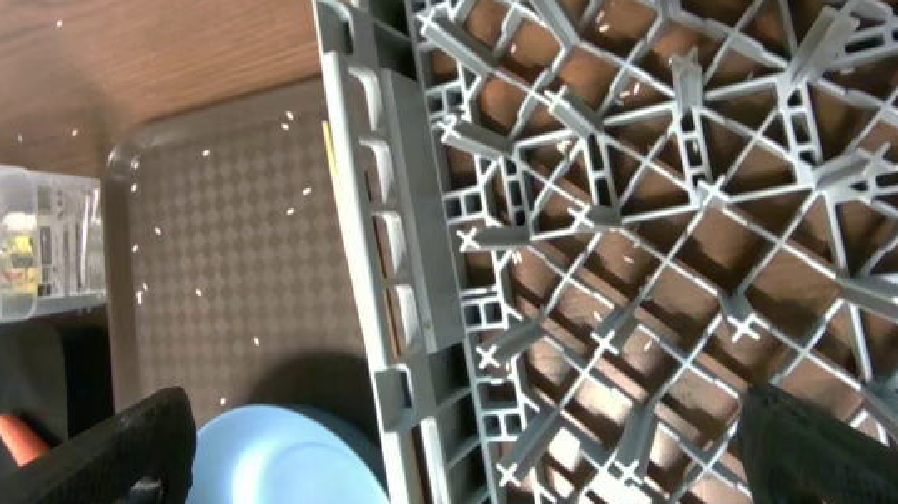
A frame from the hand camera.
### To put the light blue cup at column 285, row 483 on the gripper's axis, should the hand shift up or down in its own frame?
Down.

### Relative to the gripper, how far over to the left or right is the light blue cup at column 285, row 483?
Left: 0.139m.

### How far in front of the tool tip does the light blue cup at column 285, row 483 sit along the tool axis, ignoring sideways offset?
0.212m.

